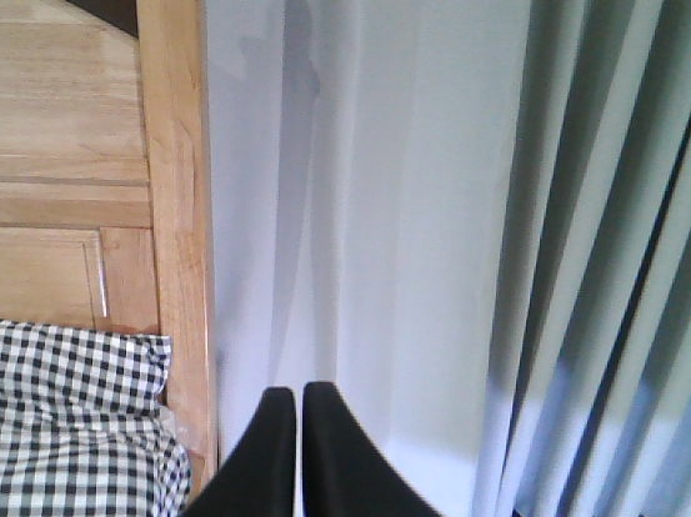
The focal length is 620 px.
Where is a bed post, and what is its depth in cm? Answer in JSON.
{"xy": [171, 189], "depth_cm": 71.5}
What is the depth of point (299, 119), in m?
0.83
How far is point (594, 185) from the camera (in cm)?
90.3
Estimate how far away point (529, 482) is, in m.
1.20
